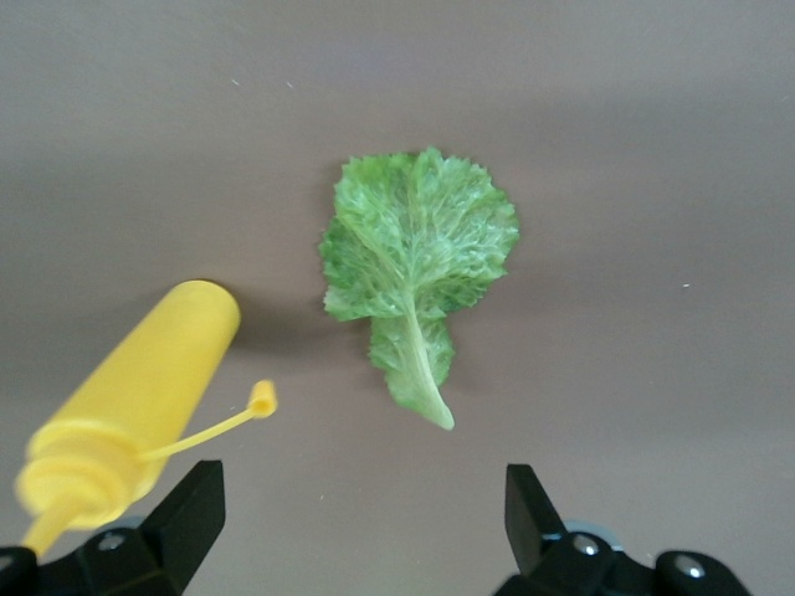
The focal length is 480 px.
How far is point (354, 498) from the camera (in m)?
0.391
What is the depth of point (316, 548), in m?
0.416
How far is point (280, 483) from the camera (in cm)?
38.1
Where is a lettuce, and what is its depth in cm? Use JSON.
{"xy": [420, 236], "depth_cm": 27.7}
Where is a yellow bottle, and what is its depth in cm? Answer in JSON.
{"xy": [97, 456], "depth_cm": 17.3}
